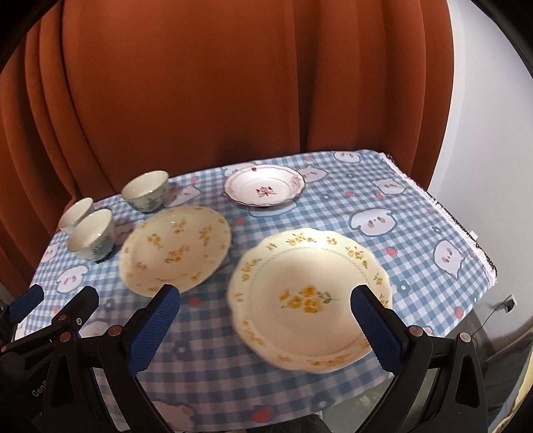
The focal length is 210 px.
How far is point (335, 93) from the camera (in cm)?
48.4
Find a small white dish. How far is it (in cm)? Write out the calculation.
Position in the image: (258, 185)
Edge pixels: (224, 185), (304, 185)
Apparent size = 304 - 224 = 80 px
Real size ≈ 17.5 cm
Depth = focal length · real size / apparent size = 210 · 17.5 / 80 = 45.9 cm
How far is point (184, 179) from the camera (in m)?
0.55
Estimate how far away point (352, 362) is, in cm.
16.8
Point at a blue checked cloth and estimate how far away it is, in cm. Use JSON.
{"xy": [204, 379], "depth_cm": 19.0}
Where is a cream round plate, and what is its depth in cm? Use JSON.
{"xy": [291, 286], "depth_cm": 27.9}
